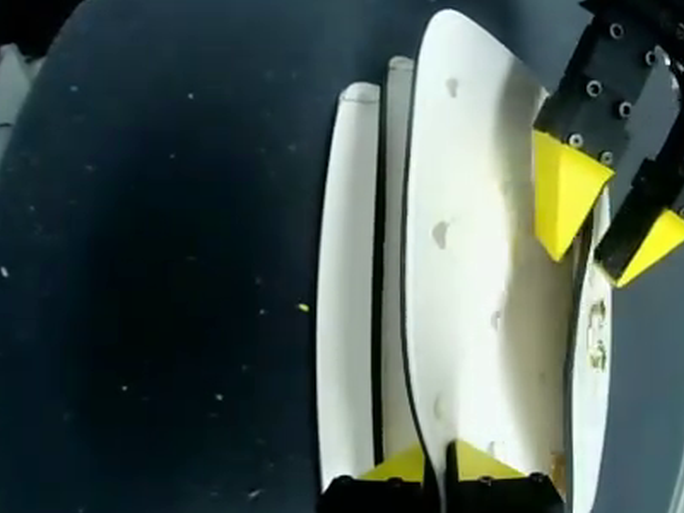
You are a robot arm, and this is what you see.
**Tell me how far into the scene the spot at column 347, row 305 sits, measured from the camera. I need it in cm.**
The spot at column 347, row 305 sits about 13.9 cm away.

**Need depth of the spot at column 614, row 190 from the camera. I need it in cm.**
I'd say 23.3 cm.

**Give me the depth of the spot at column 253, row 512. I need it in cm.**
Somewhere near 11.3 cm.

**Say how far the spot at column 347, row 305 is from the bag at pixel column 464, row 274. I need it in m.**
About 0.049 m.

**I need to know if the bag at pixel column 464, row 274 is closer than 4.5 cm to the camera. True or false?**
false

